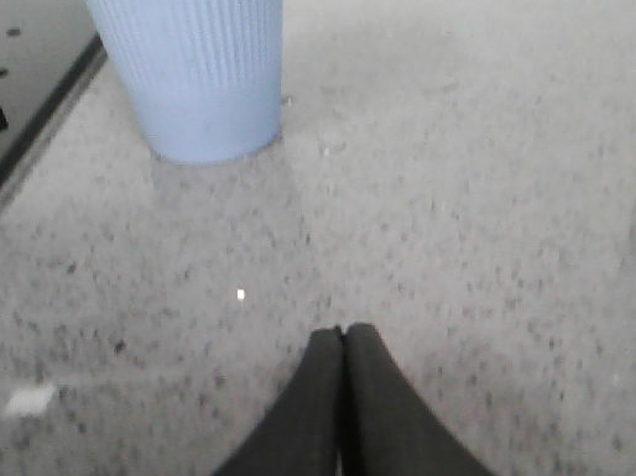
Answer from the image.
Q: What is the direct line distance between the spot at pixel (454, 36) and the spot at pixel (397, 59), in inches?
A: 1.8in
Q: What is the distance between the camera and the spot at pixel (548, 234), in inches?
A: 7.7in
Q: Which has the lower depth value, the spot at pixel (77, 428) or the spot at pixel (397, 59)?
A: the spot at pixel (77, 428)
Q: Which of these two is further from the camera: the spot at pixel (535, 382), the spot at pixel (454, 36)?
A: the spot at pixel (454, 36)
